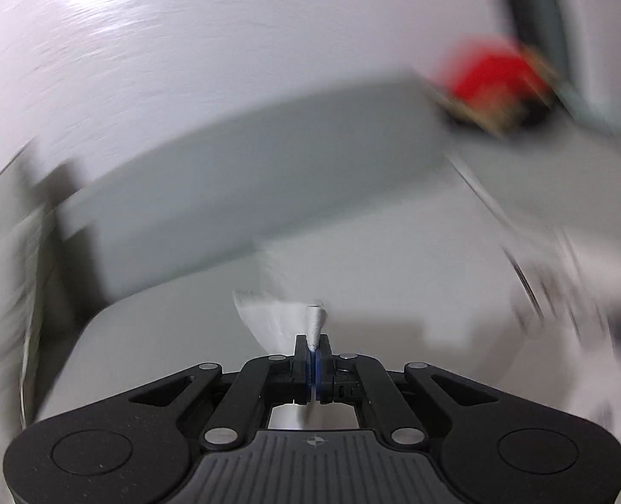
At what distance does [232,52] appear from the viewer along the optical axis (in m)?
0.56

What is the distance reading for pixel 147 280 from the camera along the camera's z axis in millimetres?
534

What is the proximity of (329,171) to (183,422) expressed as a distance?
0.51 meters

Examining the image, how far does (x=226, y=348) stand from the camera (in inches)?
12.30

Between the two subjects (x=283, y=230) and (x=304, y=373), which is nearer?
(x=304, y=373)

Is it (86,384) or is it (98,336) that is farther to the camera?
(98,336)

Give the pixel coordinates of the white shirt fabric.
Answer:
(280, 315)

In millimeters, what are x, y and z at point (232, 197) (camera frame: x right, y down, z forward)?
(-138, -98, 551)

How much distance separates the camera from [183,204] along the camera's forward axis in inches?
21.83

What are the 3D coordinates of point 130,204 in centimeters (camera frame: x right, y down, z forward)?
(-35.8, -9.7, 55.8)

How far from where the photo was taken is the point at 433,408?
0.229 feet

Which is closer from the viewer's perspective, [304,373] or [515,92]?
[304,373]

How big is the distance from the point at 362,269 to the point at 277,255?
13.8cm

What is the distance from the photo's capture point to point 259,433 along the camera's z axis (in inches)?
2.33

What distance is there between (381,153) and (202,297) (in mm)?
378

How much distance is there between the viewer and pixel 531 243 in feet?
0.96

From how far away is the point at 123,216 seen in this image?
560mm

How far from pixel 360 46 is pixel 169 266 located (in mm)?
597
